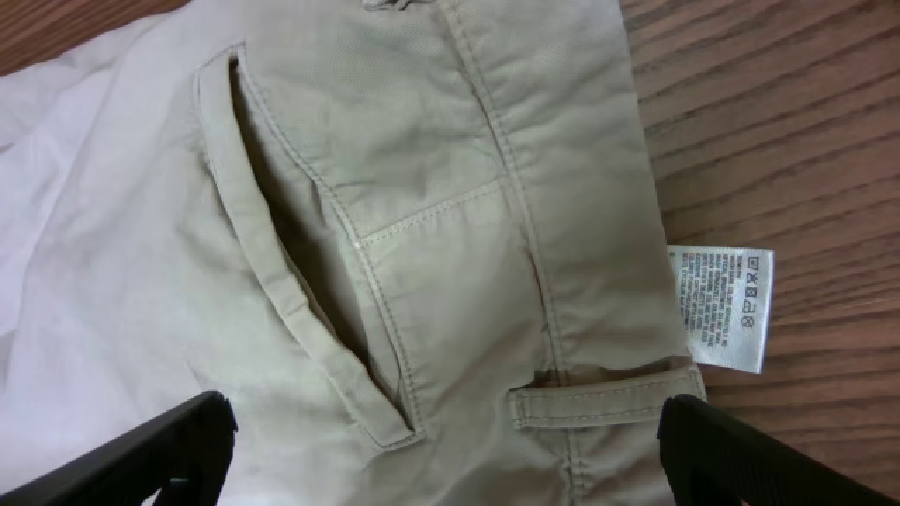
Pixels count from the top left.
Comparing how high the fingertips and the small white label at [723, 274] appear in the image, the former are lower.
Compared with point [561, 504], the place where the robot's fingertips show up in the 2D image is higher.
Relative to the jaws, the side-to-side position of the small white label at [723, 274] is 96 millimetres to the right.
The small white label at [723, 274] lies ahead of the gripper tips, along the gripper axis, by 68 millimetres.
